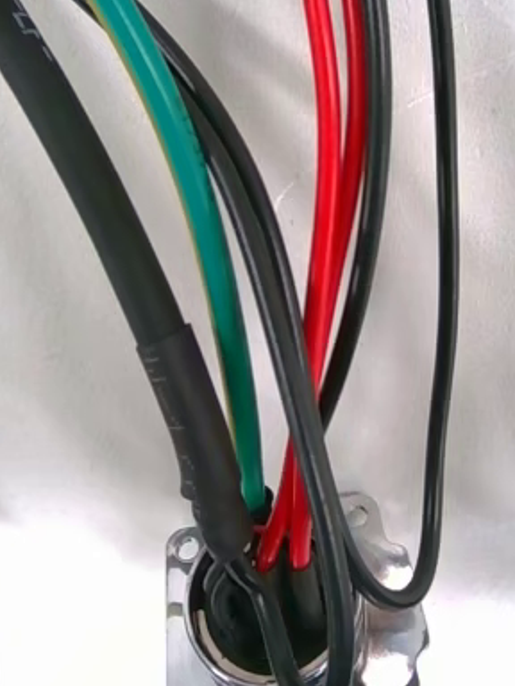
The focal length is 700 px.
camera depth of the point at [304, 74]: 76 millimetres
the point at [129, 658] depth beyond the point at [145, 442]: 24 millimetres
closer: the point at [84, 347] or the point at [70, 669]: the point at [84, 347]
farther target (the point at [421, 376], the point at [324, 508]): the point at [421, 376]
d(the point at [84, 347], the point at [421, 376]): 45 millimetres
